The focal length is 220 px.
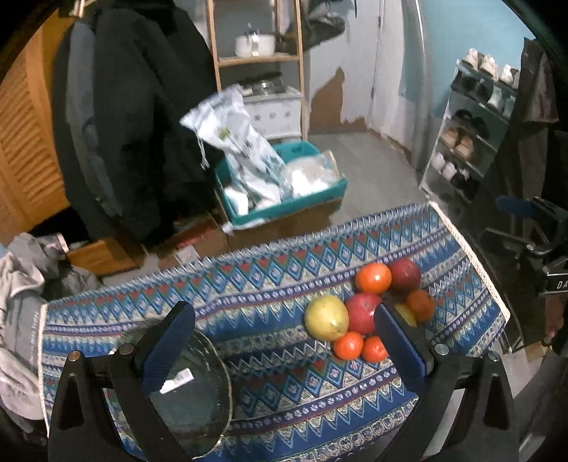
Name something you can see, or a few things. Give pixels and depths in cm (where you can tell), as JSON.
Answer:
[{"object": "shoe rack", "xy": [472, 135]}, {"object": "bowl", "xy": [198, 401], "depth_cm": 25.7}, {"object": "fruit", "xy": [364, 313], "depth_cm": 30.4}]

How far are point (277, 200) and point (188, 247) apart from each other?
357 mm

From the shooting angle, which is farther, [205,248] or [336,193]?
[205,248]

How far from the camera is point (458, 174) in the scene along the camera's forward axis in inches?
33.42

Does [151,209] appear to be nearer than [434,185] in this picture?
Yes

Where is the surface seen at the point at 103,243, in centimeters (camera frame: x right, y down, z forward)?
(-69.8, 1.7, 63.7)

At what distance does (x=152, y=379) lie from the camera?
0.194 ft

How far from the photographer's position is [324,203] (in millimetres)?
624

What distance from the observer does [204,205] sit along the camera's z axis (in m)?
0.83

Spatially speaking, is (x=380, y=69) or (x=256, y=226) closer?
(x=256, y=226)

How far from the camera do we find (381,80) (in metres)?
1.29

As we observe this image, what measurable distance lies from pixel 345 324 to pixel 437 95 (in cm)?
153.9

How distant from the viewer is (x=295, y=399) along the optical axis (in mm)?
252

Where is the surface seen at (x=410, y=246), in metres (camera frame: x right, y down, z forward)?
(0.298, 0.015, 0.447)

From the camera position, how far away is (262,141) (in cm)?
64.3

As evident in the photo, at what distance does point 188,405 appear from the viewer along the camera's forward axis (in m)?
0.25

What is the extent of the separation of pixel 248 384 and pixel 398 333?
268 millimetres

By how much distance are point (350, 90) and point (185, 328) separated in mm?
1883
